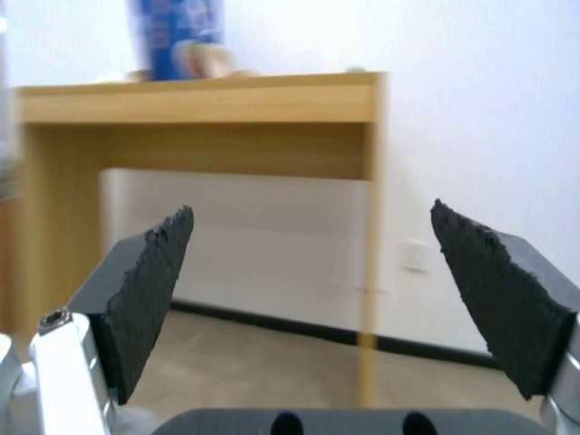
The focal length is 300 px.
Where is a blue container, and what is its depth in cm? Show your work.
Pixel: (178, 25)
Edge pixels: (146, 40), (220, 36)
Span in pixels = sqrt((220 - 146)^2 + (40 - 36)^2) = 74 px
Actual span: about 28.8 cm
Distance = focal length * actual span / span in pixels = 300 * 28.8 / 74 = 116.8 cm
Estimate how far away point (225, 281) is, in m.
1.495
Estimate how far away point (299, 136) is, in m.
1.219
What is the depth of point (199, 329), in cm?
137.7
